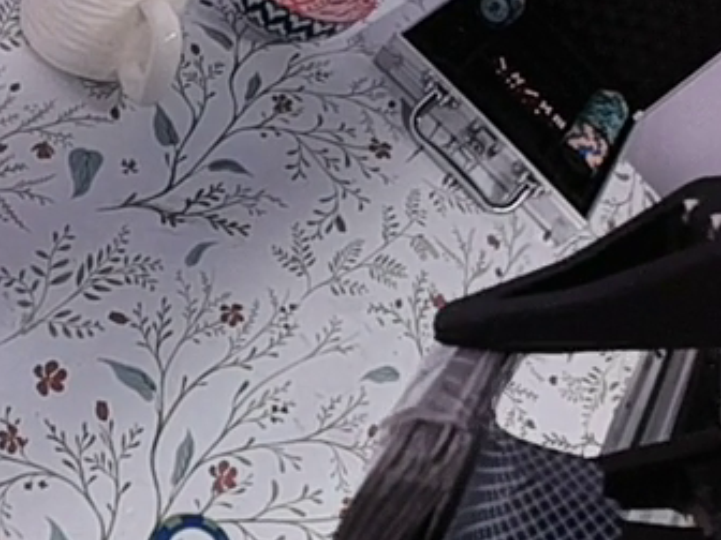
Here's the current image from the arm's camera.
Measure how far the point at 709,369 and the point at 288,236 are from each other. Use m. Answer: Approx. 0.404 meters.
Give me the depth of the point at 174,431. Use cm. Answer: Approx. 33.7 centimeters.
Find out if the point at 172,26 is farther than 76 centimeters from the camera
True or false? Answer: False.
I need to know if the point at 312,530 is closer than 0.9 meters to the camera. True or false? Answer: True.
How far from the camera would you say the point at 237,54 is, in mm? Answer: Approx. 474 millimeters.
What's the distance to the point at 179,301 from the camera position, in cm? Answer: Approx. 37.1 centimeters.
